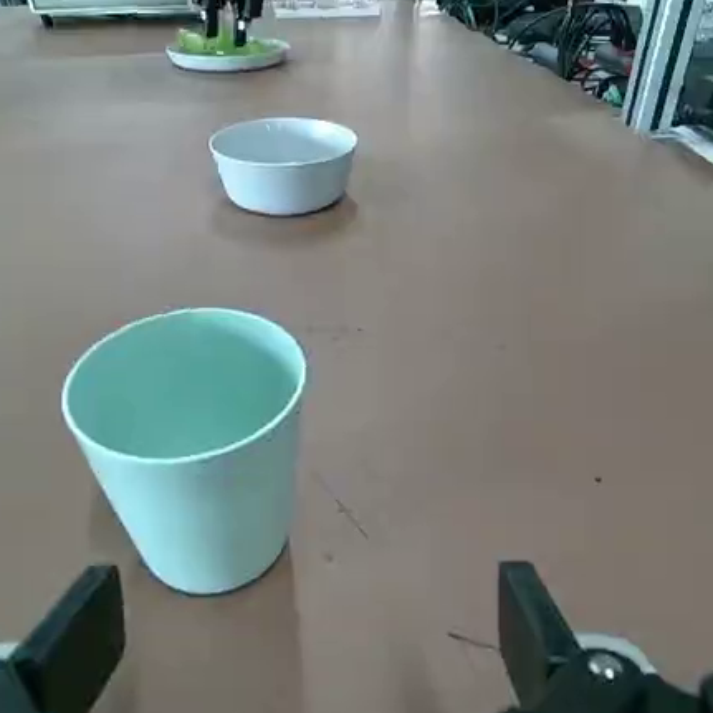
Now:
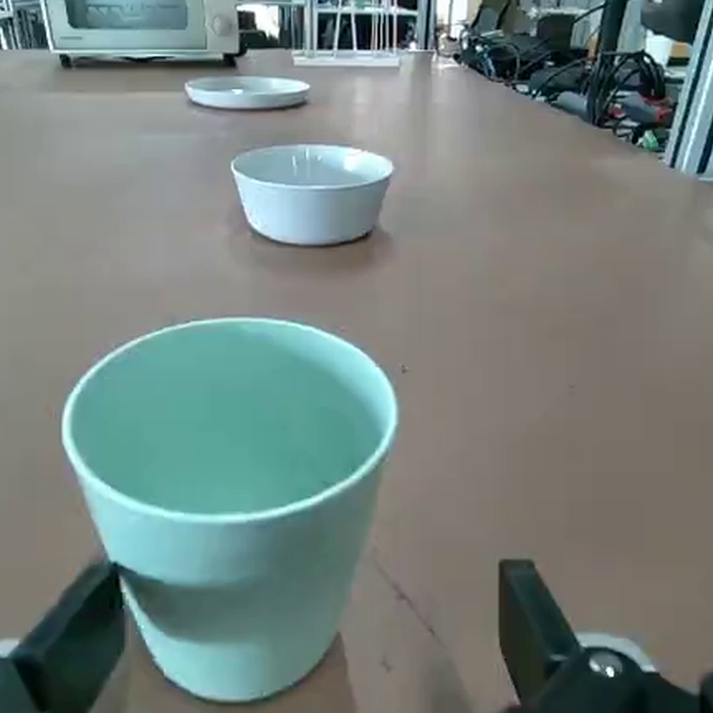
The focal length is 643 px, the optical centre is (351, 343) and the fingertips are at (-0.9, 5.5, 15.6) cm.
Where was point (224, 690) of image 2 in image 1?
[198, 585]
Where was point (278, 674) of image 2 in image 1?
[240, 570]
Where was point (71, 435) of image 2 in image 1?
[69, 411]
